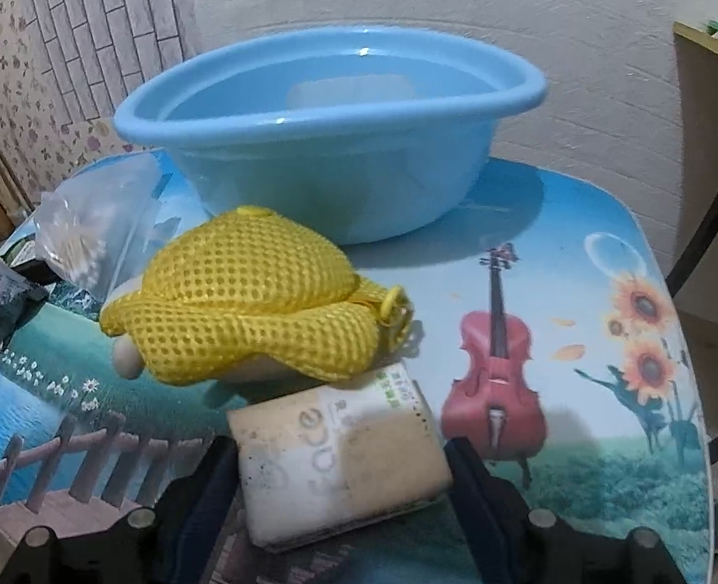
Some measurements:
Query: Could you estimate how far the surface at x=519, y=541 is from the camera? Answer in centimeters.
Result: 6.3 cm
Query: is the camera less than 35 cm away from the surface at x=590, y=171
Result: No
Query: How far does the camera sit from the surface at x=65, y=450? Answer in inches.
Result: 5.2 in
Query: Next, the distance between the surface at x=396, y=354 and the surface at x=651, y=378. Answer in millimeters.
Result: 134 mm
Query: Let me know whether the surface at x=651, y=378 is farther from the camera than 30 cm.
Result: No
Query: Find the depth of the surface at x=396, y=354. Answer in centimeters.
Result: 16.6 cm
